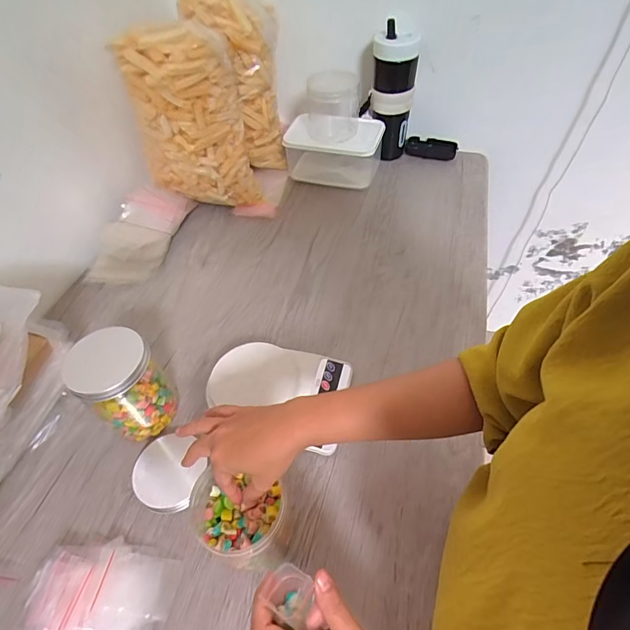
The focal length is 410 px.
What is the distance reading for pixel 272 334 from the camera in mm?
620

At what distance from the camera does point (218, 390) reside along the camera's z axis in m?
0.527

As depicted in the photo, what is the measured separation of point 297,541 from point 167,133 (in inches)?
25.22

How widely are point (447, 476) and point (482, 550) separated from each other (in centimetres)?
22.4

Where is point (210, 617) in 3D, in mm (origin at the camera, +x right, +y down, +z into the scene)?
(-103, 297, 402)

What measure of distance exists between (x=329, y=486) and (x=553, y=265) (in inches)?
39.76

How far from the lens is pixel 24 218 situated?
0.673 m

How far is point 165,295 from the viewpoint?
68.8 cm

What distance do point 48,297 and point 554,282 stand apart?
4.207ft

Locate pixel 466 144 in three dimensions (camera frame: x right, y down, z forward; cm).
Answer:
(33.9, -38.0, 89.9)

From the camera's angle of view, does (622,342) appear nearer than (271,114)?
Yes

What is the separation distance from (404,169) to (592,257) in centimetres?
63.9

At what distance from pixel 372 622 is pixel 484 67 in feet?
2.633

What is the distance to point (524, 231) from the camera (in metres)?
1.075

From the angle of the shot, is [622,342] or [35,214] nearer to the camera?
[622,342]

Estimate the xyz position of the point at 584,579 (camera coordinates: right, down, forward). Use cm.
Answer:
(12.4, 12.1, 18.6)

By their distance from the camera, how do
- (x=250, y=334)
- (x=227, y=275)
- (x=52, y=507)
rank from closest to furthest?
1. (x=52, y=507)
2. (x=250, y=334)
3. (x=227, y=275)

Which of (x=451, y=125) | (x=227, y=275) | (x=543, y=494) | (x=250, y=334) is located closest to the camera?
(x=543, y=494)

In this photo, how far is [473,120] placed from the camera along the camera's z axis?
828 mm

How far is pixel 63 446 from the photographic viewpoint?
528mm

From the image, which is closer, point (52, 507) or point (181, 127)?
point (52, 507)

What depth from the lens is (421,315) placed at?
63.5 centimetres

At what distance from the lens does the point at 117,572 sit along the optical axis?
41.7 centimetres
